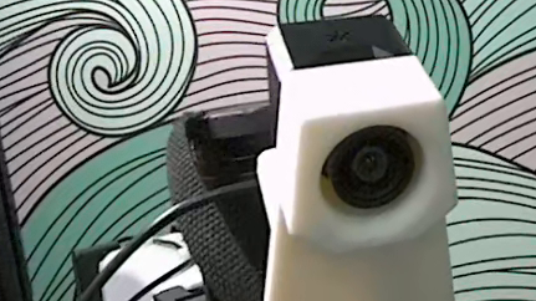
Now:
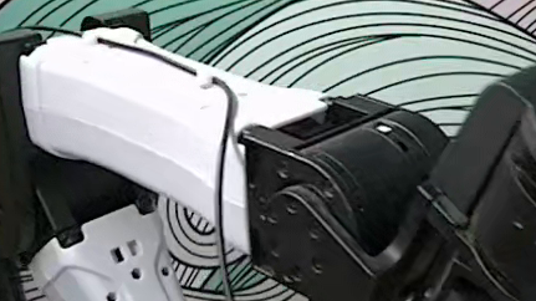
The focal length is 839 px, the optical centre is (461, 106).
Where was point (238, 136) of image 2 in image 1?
moved
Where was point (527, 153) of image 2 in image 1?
moved
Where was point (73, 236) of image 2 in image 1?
out of view
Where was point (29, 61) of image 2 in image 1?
moved
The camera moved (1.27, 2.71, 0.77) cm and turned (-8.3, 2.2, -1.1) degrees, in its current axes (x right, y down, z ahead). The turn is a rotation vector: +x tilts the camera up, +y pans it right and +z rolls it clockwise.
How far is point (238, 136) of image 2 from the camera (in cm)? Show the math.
Same point in image 1: it moved, so can't triangulate
Estimated depth ≈ 35.3 cm
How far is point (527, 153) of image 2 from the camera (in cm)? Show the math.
Same point in image 1: it moved, so can't triangulate
Estimated depth ≈ 27.0 cm
